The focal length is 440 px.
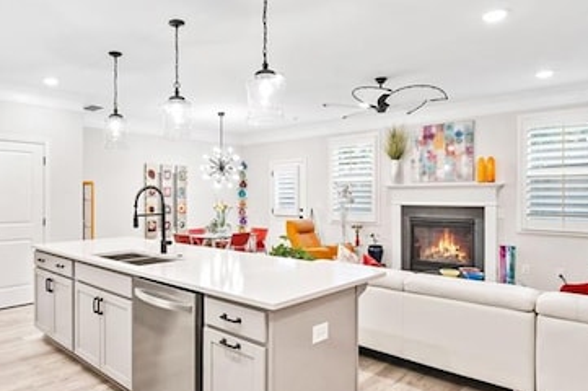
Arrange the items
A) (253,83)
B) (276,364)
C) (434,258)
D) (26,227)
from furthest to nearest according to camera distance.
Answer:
(434,258), (26,227), (253,83), (276,364)

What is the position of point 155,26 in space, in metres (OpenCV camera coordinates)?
(-1.10, -1.31, 3.43)

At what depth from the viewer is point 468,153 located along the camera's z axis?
635cm

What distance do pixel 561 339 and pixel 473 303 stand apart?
505 millimetres

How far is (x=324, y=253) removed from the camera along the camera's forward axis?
18.3ft

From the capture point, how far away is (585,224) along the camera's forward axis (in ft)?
17.8

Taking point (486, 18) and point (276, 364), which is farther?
point (486, 18)

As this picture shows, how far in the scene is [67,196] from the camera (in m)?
5.62

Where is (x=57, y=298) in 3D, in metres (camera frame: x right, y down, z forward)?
(-1.96, 0.86, 3.47)

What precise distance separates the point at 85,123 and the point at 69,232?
6.32 ft

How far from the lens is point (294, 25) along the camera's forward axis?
3509mm

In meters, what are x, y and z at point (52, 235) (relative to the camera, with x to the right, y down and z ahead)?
(-3.12, 0.52, 5.43)

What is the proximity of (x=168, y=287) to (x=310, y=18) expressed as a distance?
88.6 inches

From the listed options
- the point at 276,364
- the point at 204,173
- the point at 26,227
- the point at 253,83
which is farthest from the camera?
the point at 204,173

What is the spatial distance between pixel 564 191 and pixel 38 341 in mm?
6031

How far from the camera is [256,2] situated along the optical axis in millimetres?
3067

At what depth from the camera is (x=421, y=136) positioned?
22.1 ft

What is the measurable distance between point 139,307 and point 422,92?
4620 millimetres

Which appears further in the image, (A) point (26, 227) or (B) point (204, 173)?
(B) point (204, 173)

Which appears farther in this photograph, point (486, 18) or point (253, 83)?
point (486, 18)

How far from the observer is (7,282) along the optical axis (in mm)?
5005

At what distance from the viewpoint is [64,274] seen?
337cm

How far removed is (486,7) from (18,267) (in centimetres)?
551
